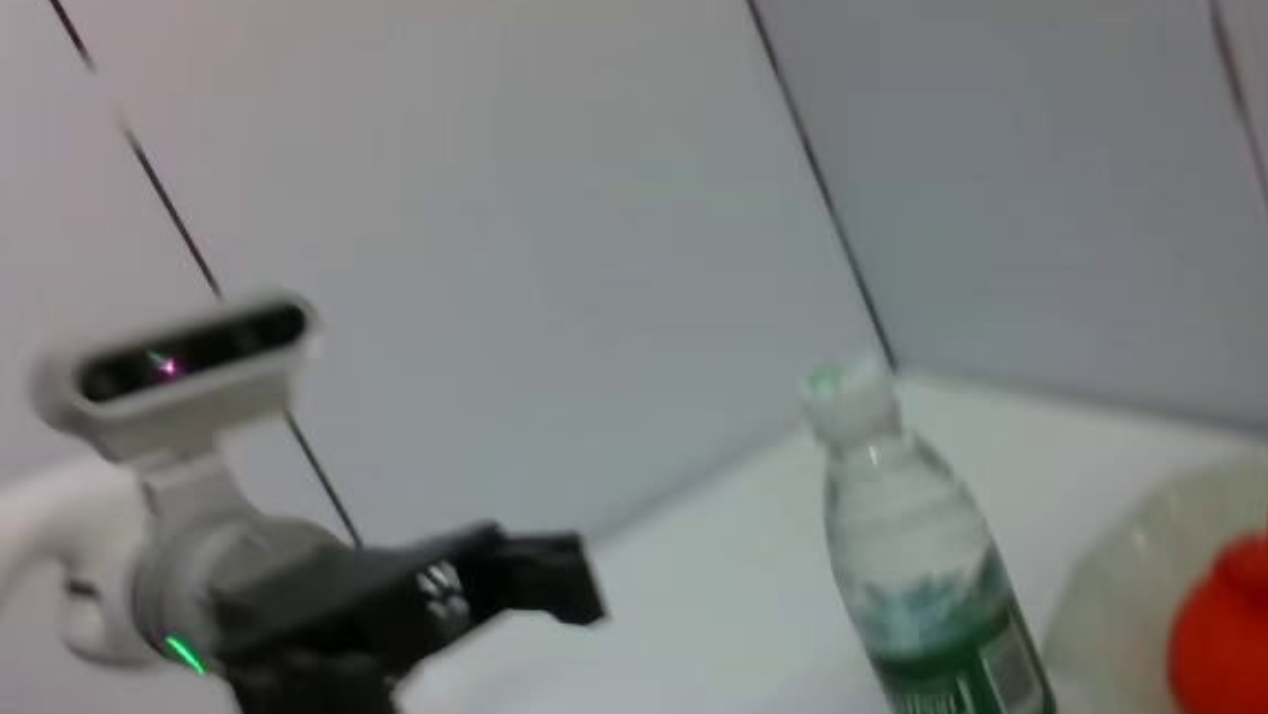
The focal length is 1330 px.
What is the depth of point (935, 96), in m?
0.802
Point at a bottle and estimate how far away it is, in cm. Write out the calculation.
Location: (942, 646)
Opposite edges: (853, 627), (1004, 564)
Size in the image = √((1004 − 853)² + (627 − 564)²) = 164 px
Actual size ≈ 5.9 cm
Depth = focal length × actual size ÷ size in the image = 1330 × 5.9 ÷ 164 = 47.8 cm
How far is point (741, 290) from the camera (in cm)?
96.8
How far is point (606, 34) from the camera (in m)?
0.900
